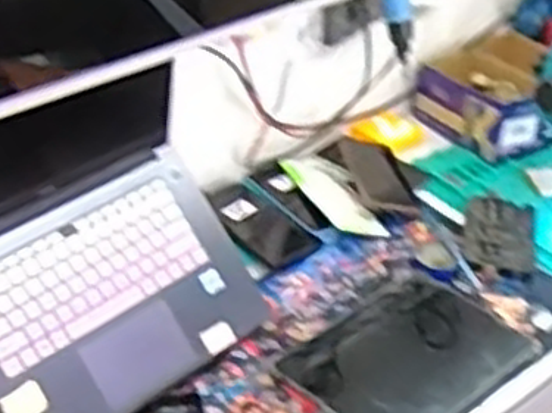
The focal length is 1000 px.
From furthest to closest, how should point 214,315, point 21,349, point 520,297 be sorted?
1. point 520,297
2. point 214,315
3. point 21,349

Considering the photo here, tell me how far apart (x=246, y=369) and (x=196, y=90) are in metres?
0.364

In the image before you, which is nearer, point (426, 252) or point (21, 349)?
point (21, 349)

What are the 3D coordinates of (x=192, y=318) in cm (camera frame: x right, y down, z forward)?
(-8.8, 11.8, 104.3)

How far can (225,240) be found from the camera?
112.4 cm

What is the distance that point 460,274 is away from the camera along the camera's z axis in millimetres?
1228

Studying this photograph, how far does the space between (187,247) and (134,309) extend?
105mm

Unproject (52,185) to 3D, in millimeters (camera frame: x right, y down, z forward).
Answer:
(-226, -21, 991)

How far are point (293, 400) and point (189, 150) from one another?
0.385m

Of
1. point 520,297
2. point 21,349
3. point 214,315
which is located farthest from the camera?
point 520,297

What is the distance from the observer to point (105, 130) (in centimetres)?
104.8

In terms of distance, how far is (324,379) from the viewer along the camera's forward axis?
1.704 metres

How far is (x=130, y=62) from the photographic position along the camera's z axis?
2.263 feet

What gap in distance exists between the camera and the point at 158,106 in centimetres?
108.0

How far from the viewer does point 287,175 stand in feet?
4.462

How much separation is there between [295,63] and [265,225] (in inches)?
9.74

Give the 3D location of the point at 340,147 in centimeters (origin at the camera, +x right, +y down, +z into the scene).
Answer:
(9.2, -8.5, 145.6)

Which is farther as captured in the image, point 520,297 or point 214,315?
point 520,297

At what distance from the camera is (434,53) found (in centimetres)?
153.2

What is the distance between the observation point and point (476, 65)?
1590 mm

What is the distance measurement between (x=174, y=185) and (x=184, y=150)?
6.95 inches

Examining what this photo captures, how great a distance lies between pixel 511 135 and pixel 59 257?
0.718m
